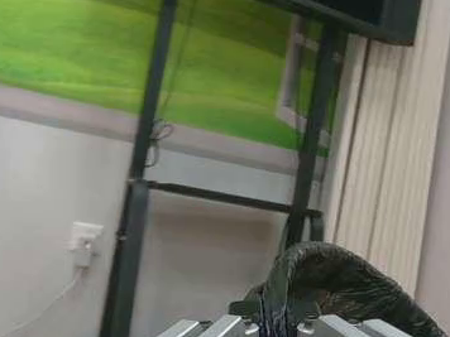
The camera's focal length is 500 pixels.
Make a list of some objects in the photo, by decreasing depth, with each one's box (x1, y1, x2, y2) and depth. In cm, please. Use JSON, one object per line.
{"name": "white wall socket", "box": [68, 222, 104, 254], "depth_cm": 143.7}
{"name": "white power plug", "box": [68, 222, 104, 268], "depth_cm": 142.0}

